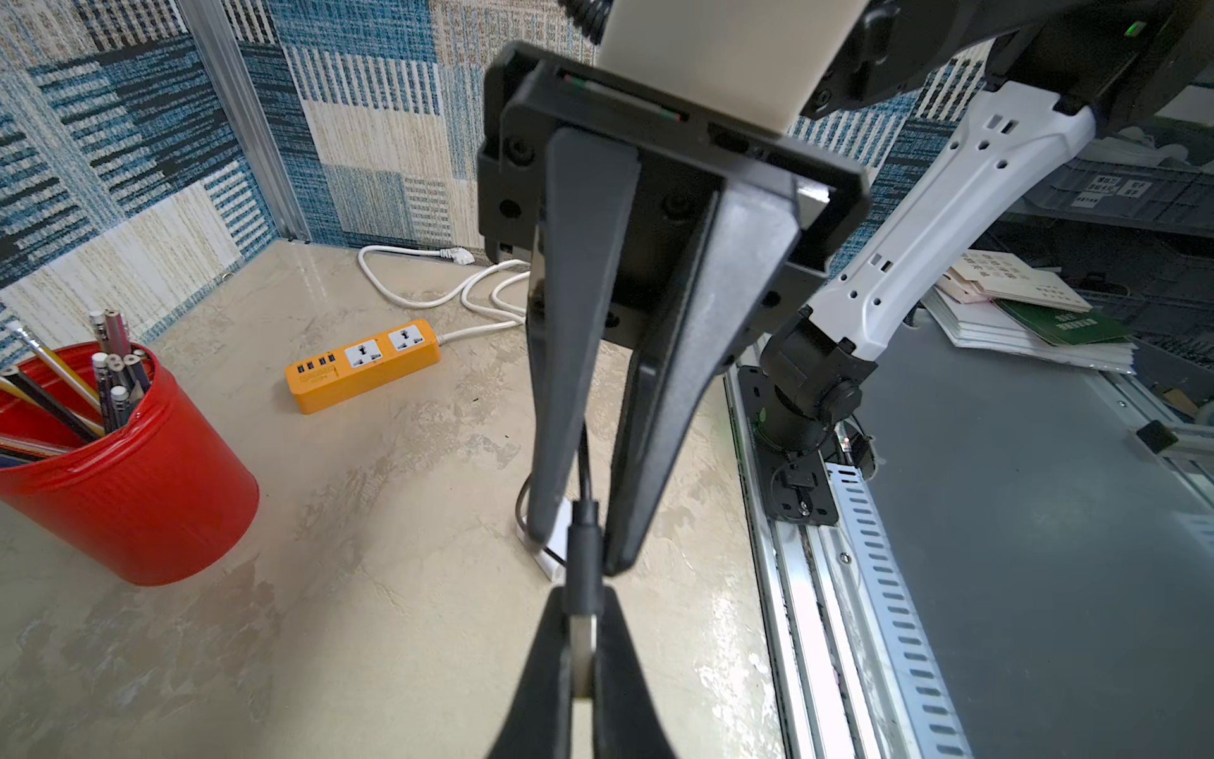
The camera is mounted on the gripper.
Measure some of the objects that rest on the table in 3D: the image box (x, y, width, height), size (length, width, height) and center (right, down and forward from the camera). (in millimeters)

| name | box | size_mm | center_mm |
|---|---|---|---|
| orange power strip | [285, 320, 156, 94] | [154, 51, 31] | [-273, -11, 480] |

